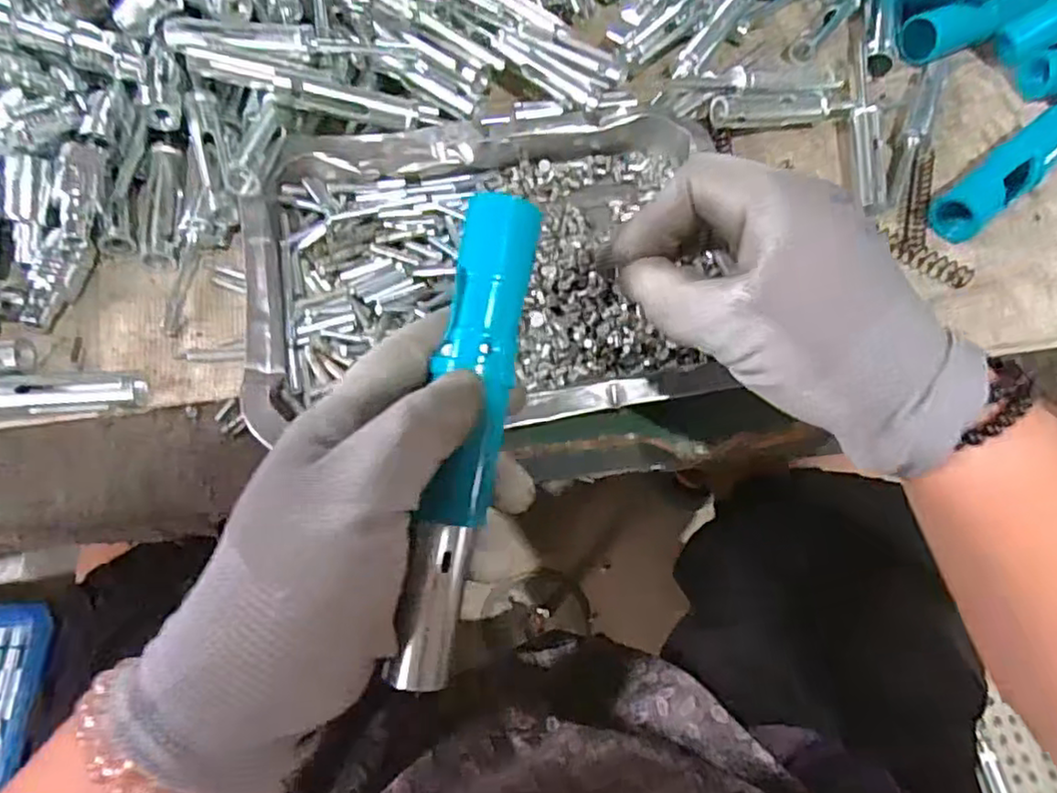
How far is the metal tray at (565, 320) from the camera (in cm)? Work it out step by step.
Endpoints: (240, 413), (741, 386)
True size ≈ 25.7 cm
Size in pixels = √((741 - 240)² + (413 - 386)²) = 502 px
Focal length ≈ 670 px
Distance from the camera = focal length × true size / size in pixels = 670 × 25.7 / 502 = 34.3 cm
